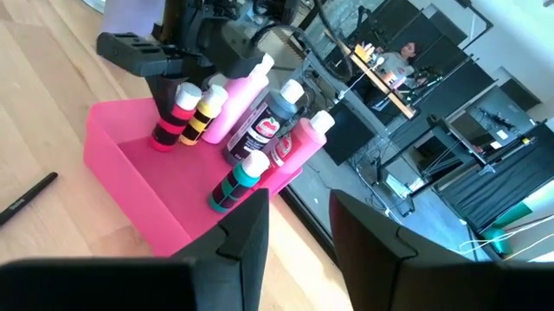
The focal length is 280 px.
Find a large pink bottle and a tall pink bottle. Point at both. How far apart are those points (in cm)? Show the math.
Large pink bottle: at (305, 139), depth ≈ 39.0 cm
Tall pink bottle: at (245, 87), depth ≈ 39.6 cm
Difference in the image plane ≈ 11.1 cm
Depth difference = 39.6 - 39.0 = 0.6 cm
Straight-line distance = √(difference in the image plane² + depth difference²) = √(11.1² + 0.6²) = 11.1 cm
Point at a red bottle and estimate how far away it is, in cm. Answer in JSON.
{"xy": [170, 126], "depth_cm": 35.3}
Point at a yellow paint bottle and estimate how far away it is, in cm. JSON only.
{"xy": [214, 98], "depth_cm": 37.3}
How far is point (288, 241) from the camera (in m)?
0.42
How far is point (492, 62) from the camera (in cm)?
416.3
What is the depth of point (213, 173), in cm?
41.9
